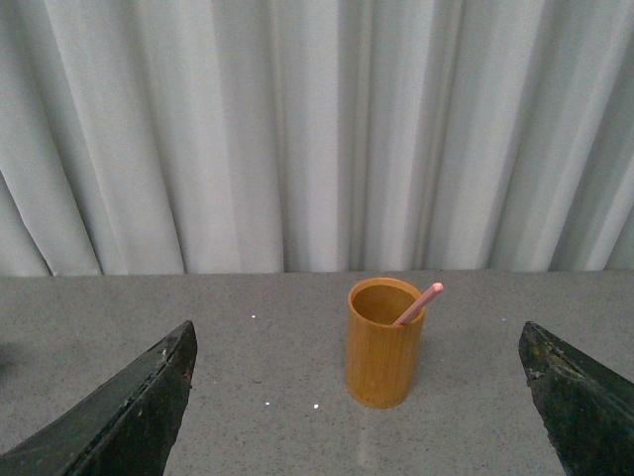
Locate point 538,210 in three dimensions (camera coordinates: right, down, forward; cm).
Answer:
(36.5, -5.3, 64.7)

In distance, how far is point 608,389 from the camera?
0.07 m

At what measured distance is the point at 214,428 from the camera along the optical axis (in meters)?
0.43

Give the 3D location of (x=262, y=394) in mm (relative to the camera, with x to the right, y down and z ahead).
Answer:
(-65, 179, 466)

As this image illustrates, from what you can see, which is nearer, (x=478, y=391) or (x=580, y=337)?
(x=478, y=391)

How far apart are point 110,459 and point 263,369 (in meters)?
0.45

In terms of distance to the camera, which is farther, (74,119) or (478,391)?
(74,119)

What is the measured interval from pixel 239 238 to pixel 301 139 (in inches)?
7.31

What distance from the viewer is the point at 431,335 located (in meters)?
0.55

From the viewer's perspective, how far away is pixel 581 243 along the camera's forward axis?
2.253ft

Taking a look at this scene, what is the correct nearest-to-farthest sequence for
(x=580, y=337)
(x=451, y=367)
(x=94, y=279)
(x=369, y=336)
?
(x=369, y=336) → (x=451, y=367) → (x=580, y=337) → (x=94, y=279)

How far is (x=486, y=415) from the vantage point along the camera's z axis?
17.40 inches

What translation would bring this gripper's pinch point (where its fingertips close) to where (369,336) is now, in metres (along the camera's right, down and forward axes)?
(0.044, 0.072, 0.296)

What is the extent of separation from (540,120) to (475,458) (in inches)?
19.06

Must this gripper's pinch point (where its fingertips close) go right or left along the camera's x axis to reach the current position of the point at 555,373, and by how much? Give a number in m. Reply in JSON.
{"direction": "right", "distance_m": 0.044}

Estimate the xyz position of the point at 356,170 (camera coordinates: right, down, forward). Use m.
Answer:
(0.062, -0.117, 0.633)

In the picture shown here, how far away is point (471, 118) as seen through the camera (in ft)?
1.92

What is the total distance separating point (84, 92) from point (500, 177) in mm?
598

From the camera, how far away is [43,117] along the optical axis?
54.8 cm

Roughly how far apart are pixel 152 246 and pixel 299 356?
1.020ft

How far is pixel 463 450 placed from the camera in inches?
16.00

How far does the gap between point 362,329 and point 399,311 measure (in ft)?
0.25

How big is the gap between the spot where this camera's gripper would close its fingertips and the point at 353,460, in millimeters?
359

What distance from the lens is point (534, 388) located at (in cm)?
9.3

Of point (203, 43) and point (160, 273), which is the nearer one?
point (203, 43)

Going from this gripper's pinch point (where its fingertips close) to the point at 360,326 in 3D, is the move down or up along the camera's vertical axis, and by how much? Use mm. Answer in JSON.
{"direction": "down", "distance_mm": 62}

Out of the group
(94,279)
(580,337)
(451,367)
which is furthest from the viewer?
(94,279)
